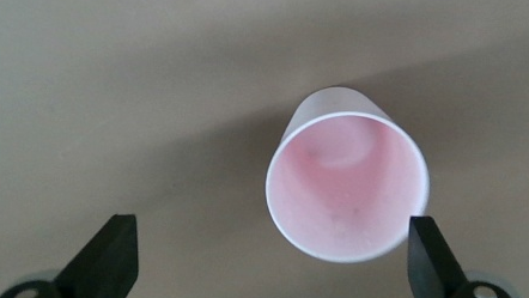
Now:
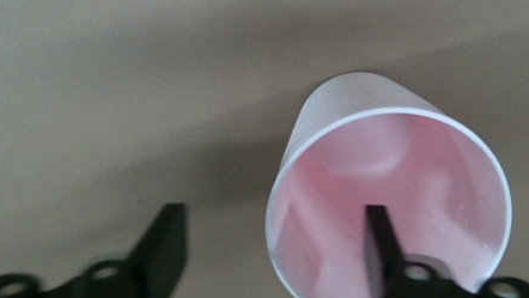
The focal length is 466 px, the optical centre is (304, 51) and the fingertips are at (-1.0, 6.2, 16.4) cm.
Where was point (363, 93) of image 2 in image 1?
[332, 103]
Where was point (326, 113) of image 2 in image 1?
[308, 114]
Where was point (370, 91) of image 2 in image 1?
[337, 101]
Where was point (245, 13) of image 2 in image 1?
[246, 39]
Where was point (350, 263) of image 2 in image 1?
[328, 223]
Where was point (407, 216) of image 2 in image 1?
[370, 191]
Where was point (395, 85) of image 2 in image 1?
[361, 96]
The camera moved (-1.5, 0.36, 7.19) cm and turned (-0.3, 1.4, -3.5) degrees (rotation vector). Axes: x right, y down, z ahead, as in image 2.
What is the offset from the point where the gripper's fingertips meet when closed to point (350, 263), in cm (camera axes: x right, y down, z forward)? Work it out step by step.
In image 1: (328, 223)
Lens distortion: small
With the camera's turn undone = (328, 223) rotated by (0.3, -1.4, 3.5) degrees = (306, 221)
Shift in x = 306 - 350 = -44 px
Pixels from centre = 306 - 304 = 2 px
Depth = (focal length × move right - pixels from centre × move ahead) / shift = (466 × (-1.5) - 2 × 7.19) / (-44) = (-699 - 14.38) / (-44) = -713.38 / (-44) = 16.2 cm
Right of the camera = (x - centre x) × depth / focal length = (350 - 304) × 16.2 / 466 = 1.6 cm
Down from the camera = (y - centre y) × depth / focal length = (263 - 51) × 16.2 / 466 = 7.4 cm
From the fingertips = (right, down, depth) - fingertips = (1.6, 7.4, 16.2) - (-1.0, 6.2, 16.4) = (2.6, 1.2, -0.2) cm
Would closing now pinch that exact spot? maybe
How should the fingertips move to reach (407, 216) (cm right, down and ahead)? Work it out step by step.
In image 1: (370, 191)
Lens distortion: small
With the camera's turn undone = (370, 191) rotated by (0.3, -1.4, 3.5) degrees = (350, 191)
Shift in x = 350 - 407 = -57 px
Pixels from centre = 350 - 304 = 46 px
Depth = (focal length × move right - pixels from centre × move ahead) / shift = (466 × (-1.5) - 46 × 7.19) / (-57) = (-699 - 330.74) / (-57) = -1029.74 / (-57) = 18.1 cm
Right of the camera = (x - centre x) × depth / focal length = (407 - 304) × 18.1 / 466 = 4.0 cm
Down from the camera = (y - centre y) × depth / focal length = (216 - 51) × 18.1 / 466 = 6.4 cm
From the fingertips = (right, down, depth) - fingertips = (4.0, 6.4, 18.1) - (-1.0, 6.2, 16.4) = (5.0, 0.2, 1.7) cm
Would closing now pinch that exact spot? no
